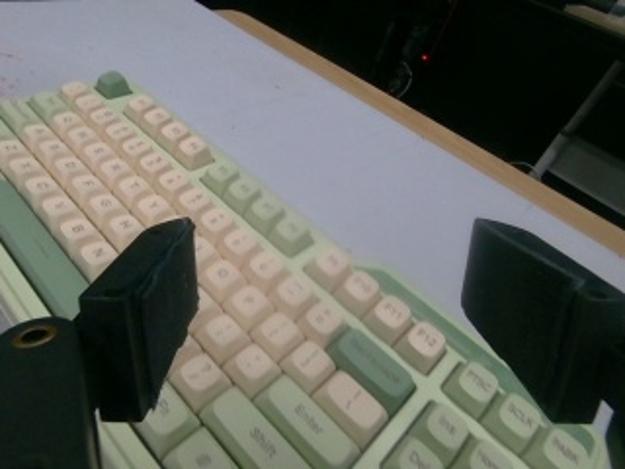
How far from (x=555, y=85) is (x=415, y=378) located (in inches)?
61.73

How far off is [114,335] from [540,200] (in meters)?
0.443

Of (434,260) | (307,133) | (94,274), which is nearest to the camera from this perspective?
(94,274)

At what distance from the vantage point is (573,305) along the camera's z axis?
2.85 inches

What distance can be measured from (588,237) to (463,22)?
1.488 metres

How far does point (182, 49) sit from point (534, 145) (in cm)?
144.4

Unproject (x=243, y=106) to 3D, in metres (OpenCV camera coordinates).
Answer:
(-0.064, -0.117, 0.387)

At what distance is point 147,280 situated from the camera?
0.071 meters

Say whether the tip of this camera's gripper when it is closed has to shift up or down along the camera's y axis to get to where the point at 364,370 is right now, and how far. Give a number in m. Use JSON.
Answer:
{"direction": "down", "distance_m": 0.050}

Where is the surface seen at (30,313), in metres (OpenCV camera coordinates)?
(-0.116, 0.033, 0.169)

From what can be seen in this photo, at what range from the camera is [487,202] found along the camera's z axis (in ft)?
1.216

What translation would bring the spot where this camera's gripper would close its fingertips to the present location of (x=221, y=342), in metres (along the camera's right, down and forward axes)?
(-0.041, 0.038, 0.059)

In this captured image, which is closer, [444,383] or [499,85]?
[444,383]

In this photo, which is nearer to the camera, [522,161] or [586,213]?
[586,213]

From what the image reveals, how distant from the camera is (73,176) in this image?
0.720ft

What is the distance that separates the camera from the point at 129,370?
0.220 feet

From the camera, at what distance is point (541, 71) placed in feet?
4.770

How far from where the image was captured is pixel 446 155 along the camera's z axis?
0.417 meters

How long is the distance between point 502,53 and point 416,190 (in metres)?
1.437

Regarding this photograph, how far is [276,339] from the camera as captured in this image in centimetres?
17.9

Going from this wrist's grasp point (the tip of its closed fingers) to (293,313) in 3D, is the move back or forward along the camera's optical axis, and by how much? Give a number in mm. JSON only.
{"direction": "forward", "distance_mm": 78}

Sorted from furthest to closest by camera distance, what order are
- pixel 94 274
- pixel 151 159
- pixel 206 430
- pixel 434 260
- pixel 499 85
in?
1. pixel 499 85
2. pixel 434 260
3. pixel 151 159
4. pixel 94 274
5. pixel 206 430

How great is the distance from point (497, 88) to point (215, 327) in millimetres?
1664

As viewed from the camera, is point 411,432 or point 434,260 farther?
point 434,260

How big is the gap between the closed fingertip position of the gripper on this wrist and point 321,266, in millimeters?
98

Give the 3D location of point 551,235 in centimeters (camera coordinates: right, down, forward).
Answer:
(19.8, 0.1, 35.9)

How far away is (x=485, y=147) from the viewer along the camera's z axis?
5.504ft
